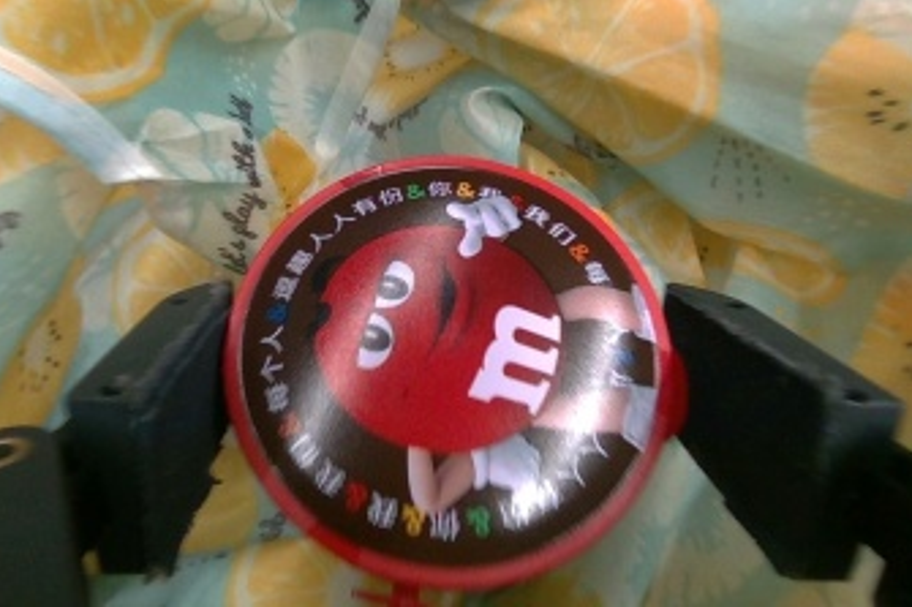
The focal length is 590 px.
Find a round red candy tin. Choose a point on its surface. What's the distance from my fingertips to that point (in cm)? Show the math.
Where the fingertips would meet: pixel (445, 319), depth ≈ 11.4 cm
Round red candy tin: pixel (456, 393), depth ≈ 7.4 cm
Ahead = object depth − fingertip depth = 7.4 − 11.4 = -4.0 cm
Right of the fingertips ≈ -0.2 cm
Down from the fingertips ≈ 0.7 cm
Distance = √(ahead² + right² + down²) = √((-4.0)² + (-0.2)² + 0.7²) = 4.1 cm
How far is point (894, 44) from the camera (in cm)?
9.5
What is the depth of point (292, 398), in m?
0.075
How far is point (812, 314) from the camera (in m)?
0.131
